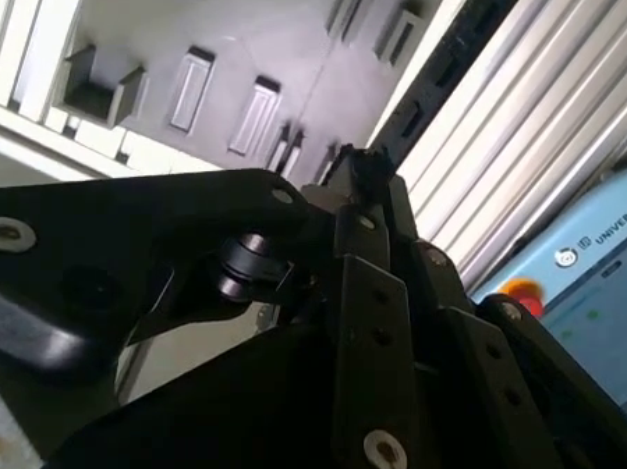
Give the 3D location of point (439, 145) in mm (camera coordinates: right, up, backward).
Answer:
(93, 66, -399)

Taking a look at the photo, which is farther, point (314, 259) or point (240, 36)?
point (240, 36)

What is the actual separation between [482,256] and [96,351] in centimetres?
41.2

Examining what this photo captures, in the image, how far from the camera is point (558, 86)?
371mm

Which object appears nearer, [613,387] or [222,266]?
[222,266]

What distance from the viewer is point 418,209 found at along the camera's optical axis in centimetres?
42.7

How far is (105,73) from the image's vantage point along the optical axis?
1.233 ft

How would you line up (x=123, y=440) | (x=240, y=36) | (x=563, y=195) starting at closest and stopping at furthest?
(x=123, y=440), (x=240, y=36), (x=563, y=195)

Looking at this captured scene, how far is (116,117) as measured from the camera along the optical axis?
0.357 metres

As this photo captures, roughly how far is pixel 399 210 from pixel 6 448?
0.096 m

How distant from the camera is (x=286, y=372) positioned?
79 mm

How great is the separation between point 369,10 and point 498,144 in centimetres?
13.6

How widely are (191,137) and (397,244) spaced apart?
296mm

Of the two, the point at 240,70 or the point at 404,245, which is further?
the point at 240,70

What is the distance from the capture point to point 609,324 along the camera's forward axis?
0.443 m

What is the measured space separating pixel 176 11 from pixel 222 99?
0.062 metres

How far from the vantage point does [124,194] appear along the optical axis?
0.300ft

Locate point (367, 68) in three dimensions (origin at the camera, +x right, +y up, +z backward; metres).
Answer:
(0.036, 0.112, -0.365)

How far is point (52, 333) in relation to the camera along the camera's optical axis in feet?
0.220

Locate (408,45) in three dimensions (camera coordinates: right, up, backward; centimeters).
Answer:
(6.0, 11.9, -33.8)

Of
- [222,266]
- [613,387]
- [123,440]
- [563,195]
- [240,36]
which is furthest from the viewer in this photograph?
[613,387]

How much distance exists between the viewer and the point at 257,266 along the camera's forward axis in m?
0.108

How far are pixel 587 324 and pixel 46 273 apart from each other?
45.9cm
